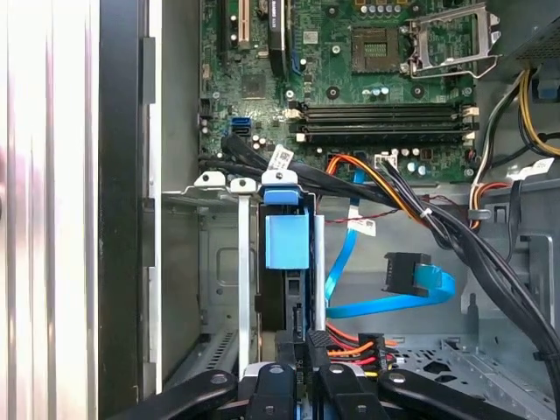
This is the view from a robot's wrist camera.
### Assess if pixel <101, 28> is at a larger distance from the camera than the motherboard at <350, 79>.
nope

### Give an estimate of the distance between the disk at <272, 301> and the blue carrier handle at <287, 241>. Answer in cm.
3.1 cm or so.

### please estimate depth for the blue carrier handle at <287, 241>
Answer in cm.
It's 16.9 cm away.

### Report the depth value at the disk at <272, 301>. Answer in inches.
Roughly 6.8 in.

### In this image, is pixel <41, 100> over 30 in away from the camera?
nope

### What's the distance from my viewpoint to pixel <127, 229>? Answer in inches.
That's 6.1 in.

